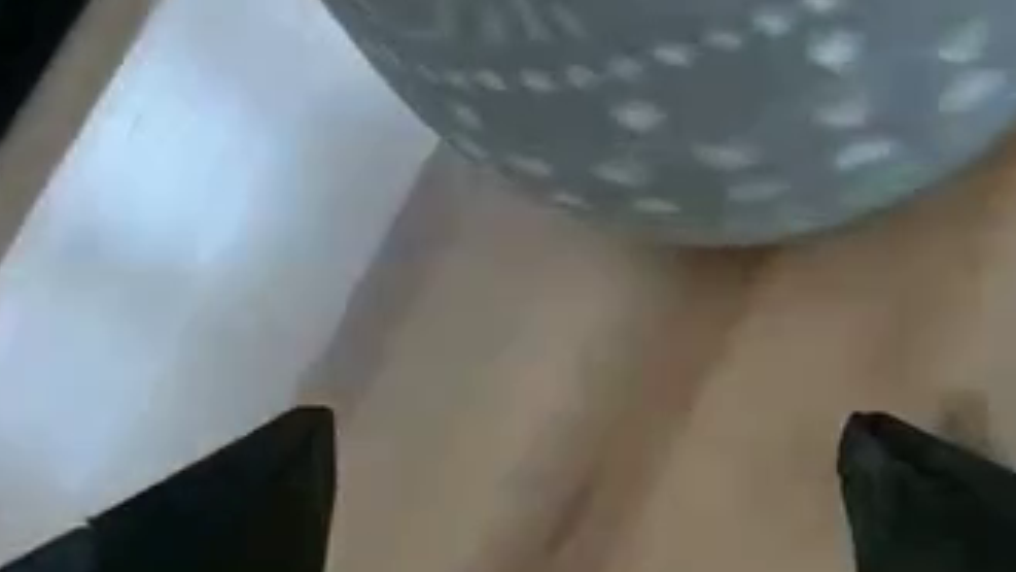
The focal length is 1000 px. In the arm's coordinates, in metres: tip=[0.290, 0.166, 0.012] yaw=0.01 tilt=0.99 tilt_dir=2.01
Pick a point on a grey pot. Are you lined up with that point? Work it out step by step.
Grey pot: pixel (724, 17)
Going straight down, the gripper lands at: (709, 529)
Offset right in the image ≈ 0.028 m
Offset up in the image ≈ 0.032 m
Image right, in the arm's axes = (cos(yaw), sin(yaw)) = (cos(0.01), sin(0.01)) = (1.000, 0.010)
Image up, in the arm's axes = (-sin(yaw), cos(yaw)) = (-0.010, 1.000)
Move = offset right · image right + offset up · image up = 0.028 · (1.000, 0.010) + 0.032 · (-0.010, 1.000) = (0.028, 0.032) m
Target = tip + move = (0.290, 0.166) + (0.028, 0.032) = (0.318, 0.198) m
Length of the move = √(0.028² + 0.032²) = 0.043 m
Lined up (within 0.02 m)? 0.043 ≥ 0.02, so no
